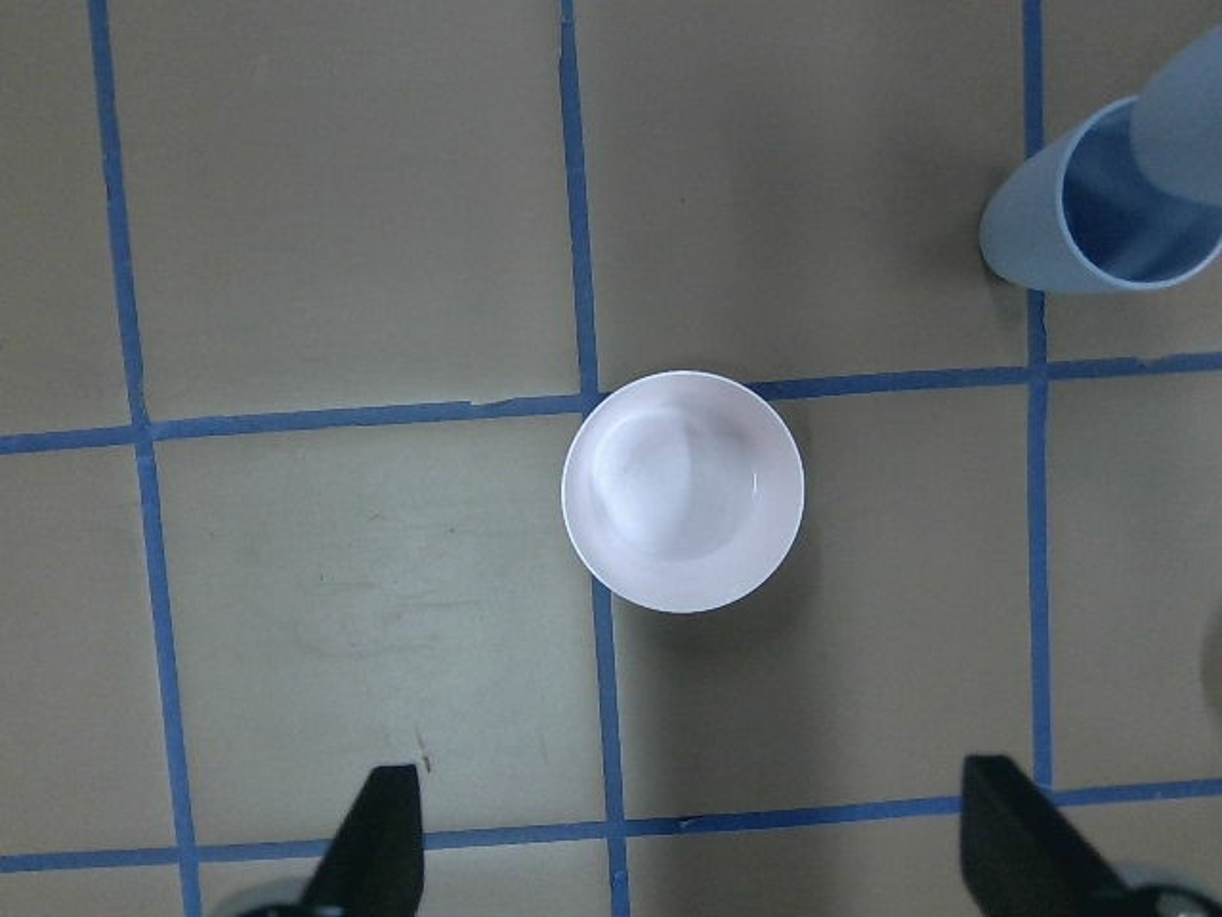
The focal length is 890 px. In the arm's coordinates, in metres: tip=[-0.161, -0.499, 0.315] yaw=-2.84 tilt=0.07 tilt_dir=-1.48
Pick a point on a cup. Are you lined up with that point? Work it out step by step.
Cup: pixel (1148, 247)
Where the gripper would land: (635, 542)
Gap right in the picture ≈ 0.238 m
Gap up in the picture ≈ 0.140 m
Picture right, in the arm's axes = (cos(yaw), sin(yaw)) = (cos(-2.84), sin(-2.84)) = (-0.955, -0.297)
Picture up, in the arm's axes = (-sin(yaw), cos(yaw)) = (0.297, -0.955)
Move = gap right × picture right + gap up × picture up = 0.238 × (-0.955, -0.297) + 0.140 × (0.297, -0.955) = (-0.186, -0.204) m
Target = tip + move = (-0.161, -0.499) + (-0.186, -0.204) = (-0.347, -0.703) m
Distance to move = √((-0.186)² + (-0.204)²) = 0.276 m
Lined up (within 0.02 m)? 0.276 ≥ 0.02, so no
